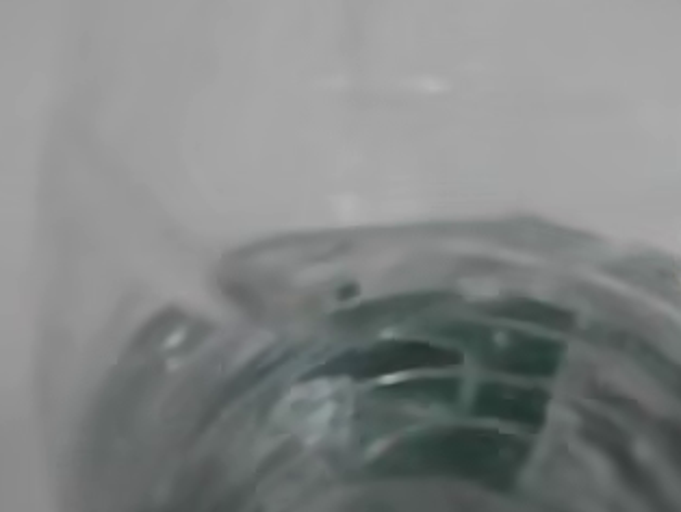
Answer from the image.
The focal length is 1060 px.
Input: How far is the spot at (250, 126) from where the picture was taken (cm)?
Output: It's 29.2cm away.
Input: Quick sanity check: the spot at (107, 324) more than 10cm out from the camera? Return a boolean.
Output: true
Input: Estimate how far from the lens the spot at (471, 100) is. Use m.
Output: Close to 0.298m.
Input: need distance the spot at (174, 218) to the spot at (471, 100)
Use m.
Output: approx 0.091m
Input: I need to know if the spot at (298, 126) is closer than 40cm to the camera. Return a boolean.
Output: true
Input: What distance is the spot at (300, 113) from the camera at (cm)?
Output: Roughly 29.6cm.
